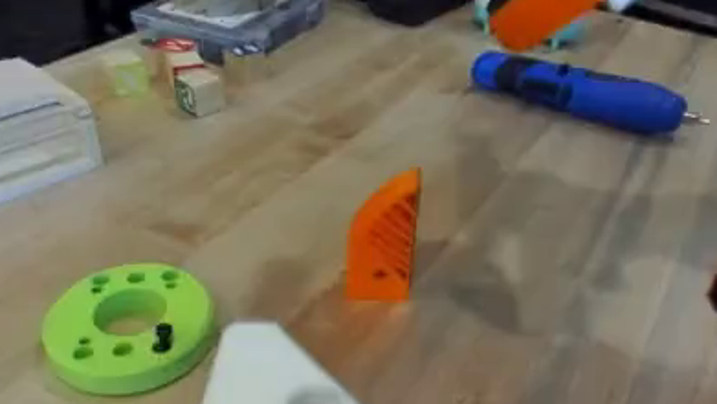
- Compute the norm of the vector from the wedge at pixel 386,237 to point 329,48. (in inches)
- 16.0in.
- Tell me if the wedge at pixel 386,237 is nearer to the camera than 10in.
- No.
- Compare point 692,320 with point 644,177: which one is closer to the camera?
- Point 692,320.
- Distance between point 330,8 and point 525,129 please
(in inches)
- 14.0in.
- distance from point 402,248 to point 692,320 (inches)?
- 7.6in.
